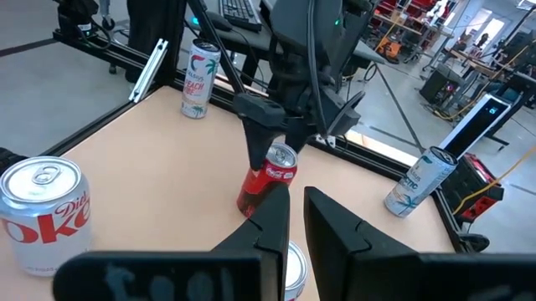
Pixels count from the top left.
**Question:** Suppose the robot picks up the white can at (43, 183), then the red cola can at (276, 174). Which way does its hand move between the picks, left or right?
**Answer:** Right.

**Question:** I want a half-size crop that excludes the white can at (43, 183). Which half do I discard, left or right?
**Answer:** Left.

